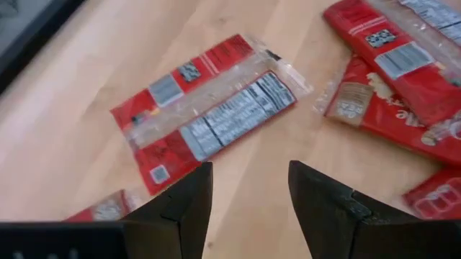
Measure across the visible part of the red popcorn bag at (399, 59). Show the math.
Actual size ≈ 4.5 cm
Edge pixels: (381, 77), (417, 43)
Apparent size = √((417 - 381)² + (77 - 43)²) = 50 px
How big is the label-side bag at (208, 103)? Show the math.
Actual size ≈ 16.8 cm
Edge pixels: (134, 152), (278, 57)
Apparent size = √((278 - 134)² + (152 - 57)²) = 173 px
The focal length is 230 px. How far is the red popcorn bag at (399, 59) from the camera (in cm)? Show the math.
Depth = focal length × actual size / apparent size = 230 × 4.5 / 50 = 20.7 cm
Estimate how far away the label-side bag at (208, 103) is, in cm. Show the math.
Depth = focal length × actual size / apparent size = 230 × 16.8 / 173 = 22.3 cm
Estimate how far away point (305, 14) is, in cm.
26.6
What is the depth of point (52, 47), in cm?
29.2
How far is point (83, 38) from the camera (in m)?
0.293
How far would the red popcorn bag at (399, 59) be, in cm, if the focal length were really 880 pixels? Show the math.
Depth = focal length × actual size / apparent size = 880 × 4.5 / 50 = 79.2 cm
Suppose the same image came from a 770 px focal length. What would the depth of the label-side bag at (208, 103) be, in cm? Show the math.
Depth = focal length × actual size / apparent size = 770 × 16.8 / 173 = 74.8 cm
